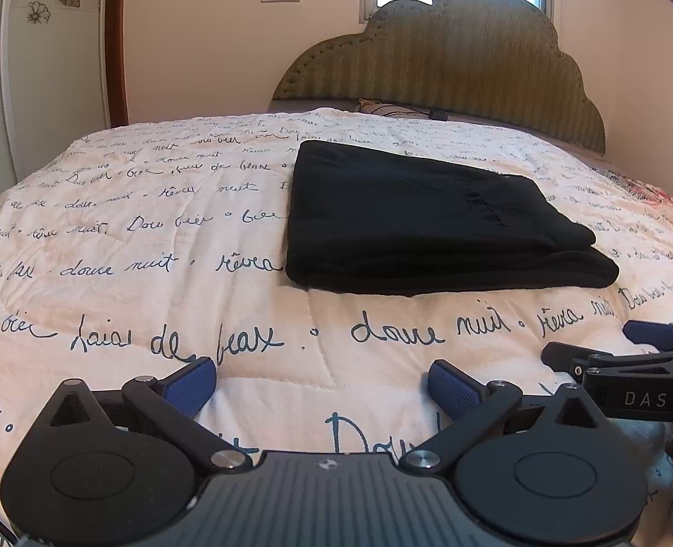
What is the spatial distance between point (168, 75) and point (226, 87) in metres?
0.295

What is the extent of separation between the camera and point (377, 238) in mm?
171

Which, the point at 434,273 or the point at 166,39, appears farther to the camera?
the point at 166,39

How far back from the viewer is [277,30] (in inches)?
44.99

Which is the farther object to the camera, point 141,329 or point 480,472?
point 141,329

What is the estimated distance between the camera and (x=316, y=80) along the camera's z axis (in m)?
1.266

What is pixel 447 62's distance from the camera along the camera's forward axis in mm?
1261

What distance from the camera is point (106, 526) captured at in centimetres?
3.2

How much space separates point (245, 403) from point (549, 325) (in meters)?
0.166

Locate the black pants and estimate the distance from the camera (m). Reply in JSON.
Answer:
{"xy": [420, 222], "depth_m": 0.200}

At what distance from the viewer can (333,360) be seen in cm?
13.4

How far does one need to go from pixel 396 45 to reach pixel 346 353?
151.8 cm

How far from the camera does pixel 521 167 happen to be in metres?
0.454

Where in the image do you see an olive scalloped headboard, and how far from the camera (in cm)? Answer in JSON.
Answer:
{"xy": [456, 66], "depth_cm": 127.7}

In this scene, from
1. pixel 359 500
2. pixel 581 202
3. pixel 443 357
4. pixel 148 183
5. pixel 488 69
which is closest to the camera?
pixel 359 500

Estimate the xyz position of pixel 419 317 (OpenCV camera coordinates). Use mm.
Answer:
(41, 21, 158)

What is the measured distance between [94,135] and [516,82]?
5.934ft

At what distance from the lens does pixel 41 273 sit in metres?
0.164

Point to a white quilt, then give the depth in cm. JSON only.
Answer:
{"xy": [153, 253], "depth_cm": 19.8}

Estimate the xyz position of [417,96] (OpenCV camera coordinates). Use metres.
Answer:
(0.382, -0.825, 1.354)
